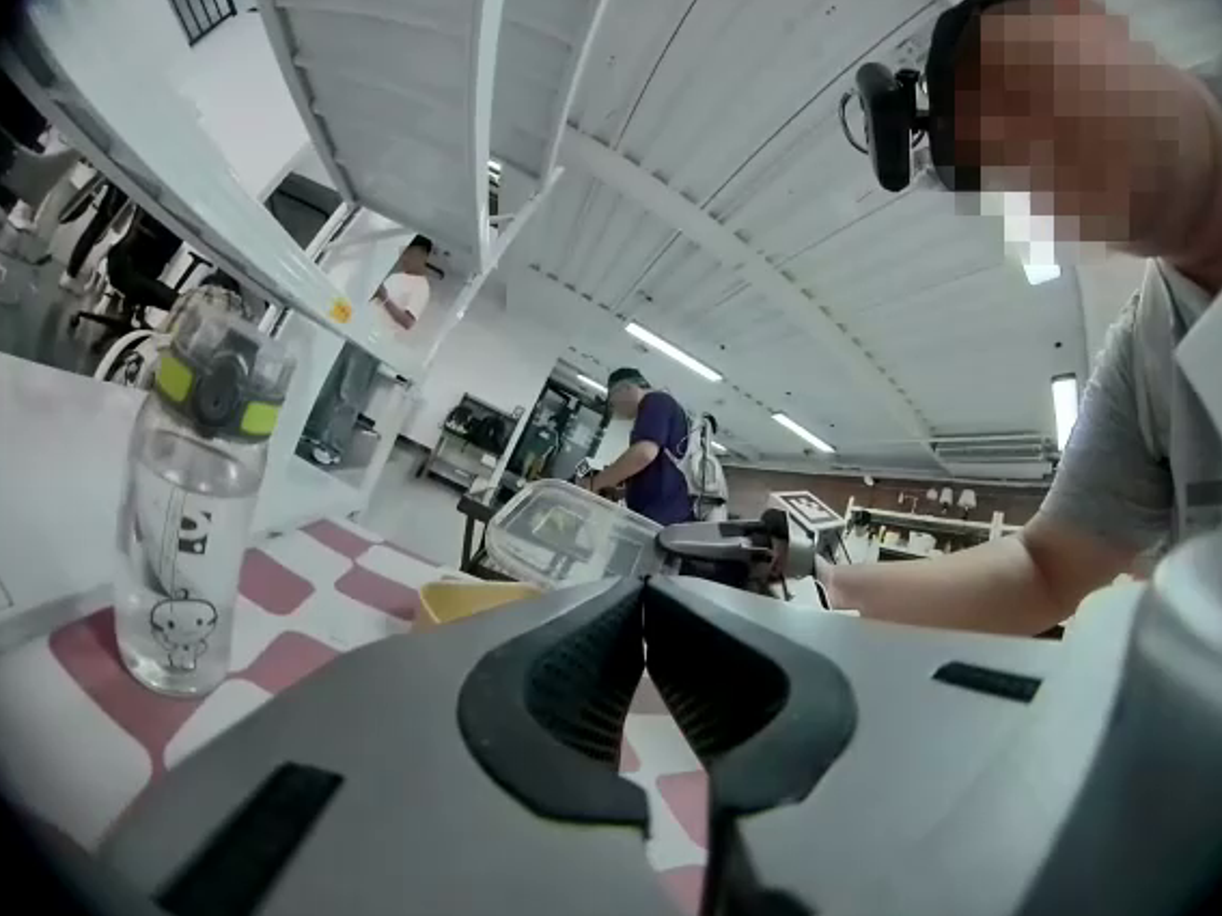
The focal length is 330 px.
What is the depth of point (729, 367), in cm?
413.8
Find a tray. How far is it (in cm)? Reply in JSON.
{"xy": [462, 604], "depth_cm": 26.0}
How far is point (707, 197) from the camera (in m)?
1.98
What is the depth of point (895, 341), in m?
2.42
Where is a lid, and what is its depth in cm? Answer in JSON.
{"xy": [567, 535], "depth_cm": 27.6}
